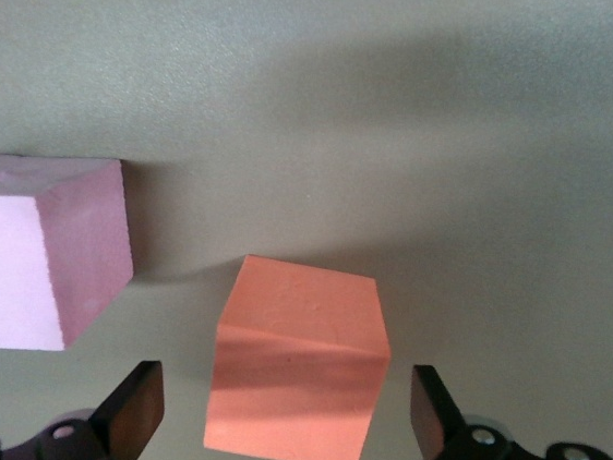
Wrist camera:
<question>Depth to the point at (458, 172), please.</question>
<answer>The camera is 183 mm from the point at (458, 172).</answer>
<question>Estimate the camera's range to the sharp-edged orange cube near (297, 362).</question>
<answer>The sharp-edged orange cube near (297, 362) sits about 151 mm away.</answer>
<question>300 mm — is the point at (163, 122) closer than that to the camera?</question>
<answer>Yes</answer>
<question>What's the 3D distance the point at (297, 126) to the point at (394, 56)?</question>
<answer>approx 49 mm</answer>
